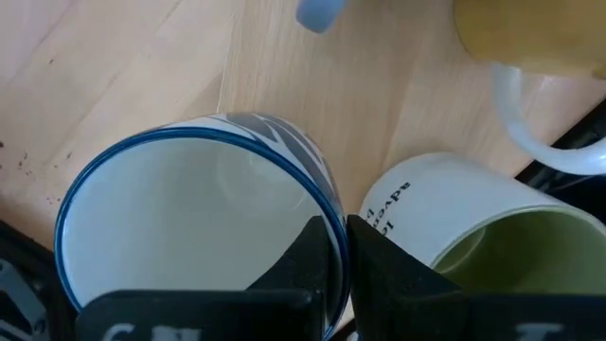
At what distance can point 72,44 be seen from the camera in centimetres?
20.5

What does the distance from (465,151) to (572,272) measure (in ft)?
0.308

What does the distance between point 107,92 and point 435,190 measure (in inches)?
8.99

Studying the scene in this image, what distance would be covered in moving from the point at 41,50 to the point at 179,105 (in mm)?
93

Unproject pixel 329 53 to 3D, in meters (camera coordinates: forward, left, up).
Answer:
(0.188, -0.015, 0.074)

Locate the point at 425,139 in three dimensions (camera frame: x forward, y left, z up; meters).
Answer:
(0.213, -0.083, 0.024)

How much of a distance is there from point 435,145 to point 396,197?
61 millimetres

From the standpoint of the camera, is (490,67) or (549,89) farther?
(549,89)

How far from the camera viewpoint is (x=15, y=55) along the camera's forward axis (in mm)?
203

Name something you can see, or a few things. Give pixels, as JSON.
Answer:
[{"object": "blue-rimmed mug", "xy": [189, 218]}]

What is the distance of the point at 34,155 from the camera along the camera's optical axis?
22.2 cm

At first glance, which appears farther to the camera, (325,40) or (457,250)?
(457,250)

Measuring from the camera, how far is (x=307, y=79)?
190mm

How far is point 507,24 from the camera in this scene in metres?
0.151

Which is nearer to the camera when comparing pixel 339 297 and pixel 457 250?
pixel 339 297

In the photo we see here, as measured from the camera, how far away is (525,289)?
185mm

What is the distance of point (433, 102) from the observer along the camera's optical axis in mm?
206

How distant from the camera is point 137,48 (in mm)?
212
